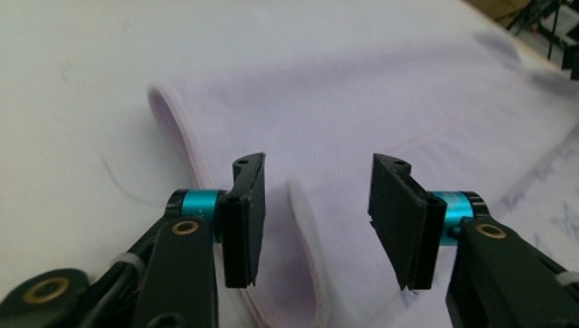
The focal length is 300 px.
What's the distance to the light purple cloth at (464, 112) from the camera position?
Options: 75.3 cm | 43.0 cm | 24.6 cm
24.6 cm
